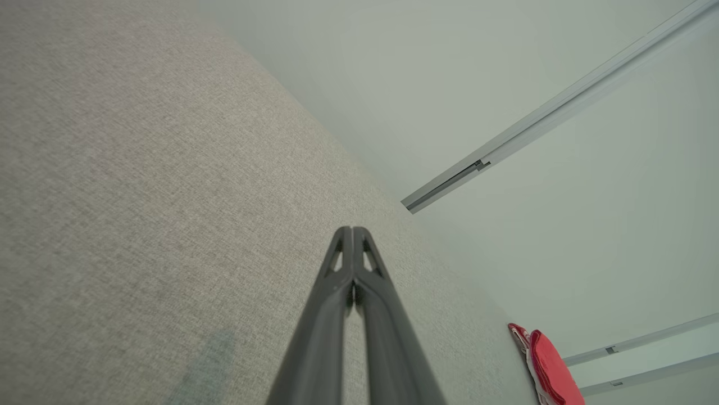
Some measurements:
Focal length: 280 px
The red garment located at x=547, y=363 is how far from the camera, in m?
0.458

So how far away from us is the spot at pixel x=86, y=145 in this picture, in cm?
15.0

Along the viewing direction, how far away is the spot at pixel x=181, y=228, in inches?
6.4

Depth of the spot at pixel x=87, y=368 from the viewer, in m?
0.106

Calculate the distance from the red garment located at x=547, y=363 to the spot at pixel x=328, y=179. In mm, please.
489

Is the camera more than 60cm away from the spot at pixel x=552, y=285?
Yes

